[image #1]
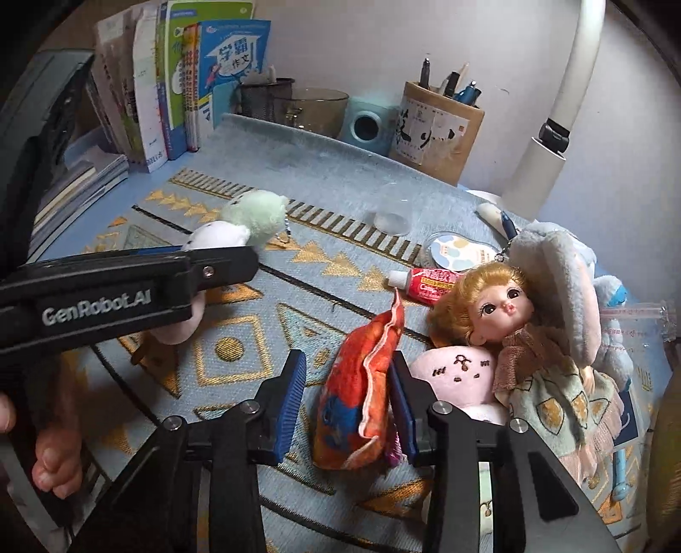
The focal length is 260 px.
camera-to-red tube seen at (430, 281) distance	17 cm
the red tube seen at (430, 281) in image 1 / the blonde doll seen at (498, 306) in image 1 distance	5 cm
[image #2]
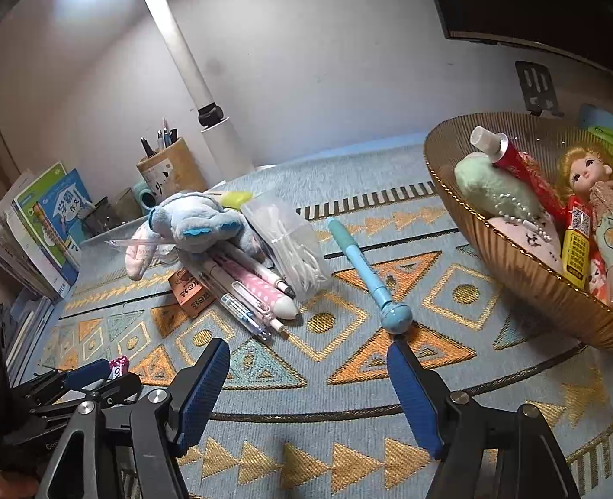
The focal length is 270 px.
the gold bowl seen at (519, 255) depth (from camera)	7 cm
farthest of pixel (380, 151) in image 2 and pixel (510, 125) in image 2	pixel (380, 151) in image 2
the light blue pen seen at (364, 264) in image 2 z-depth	18 cm
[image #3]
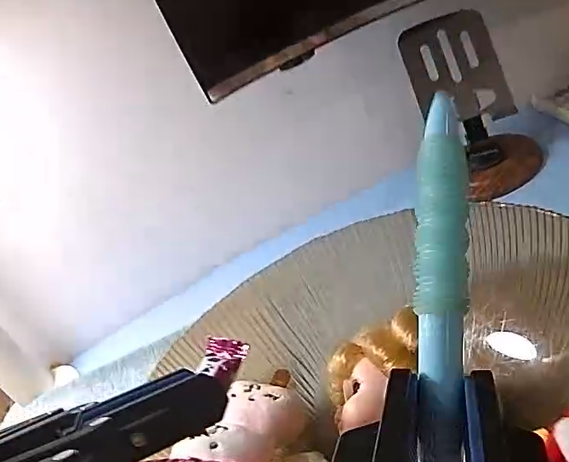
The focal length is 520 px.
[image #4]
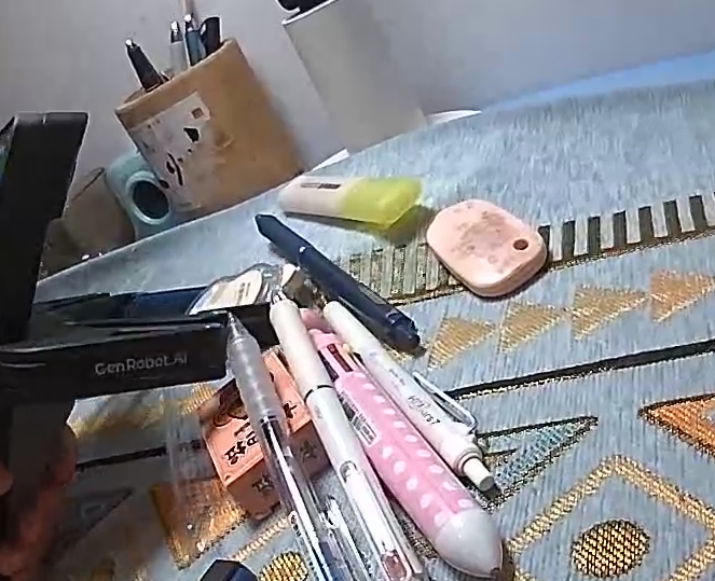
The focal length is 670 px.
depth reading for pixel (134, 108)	39 cm
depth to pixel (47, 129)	20 cm
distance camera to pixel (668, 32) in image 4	34 cm
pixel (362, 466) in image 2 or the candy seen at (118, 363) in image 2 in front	pixel (362, 466) in image 2
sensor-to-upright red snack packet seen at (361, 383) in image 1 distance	10 cm
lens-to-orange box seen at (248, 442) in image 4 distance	21 cm
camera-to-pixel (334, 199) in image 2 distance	28 cm
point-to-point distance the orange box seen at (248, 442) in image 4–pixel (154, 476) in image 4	8 cm
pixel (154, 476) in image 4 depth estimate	26 cm
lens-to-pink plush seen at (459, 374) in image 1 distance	12 cm
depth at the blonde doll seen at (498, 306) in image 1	12 cm
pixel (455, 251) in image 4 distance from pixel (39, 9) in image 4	42 cm
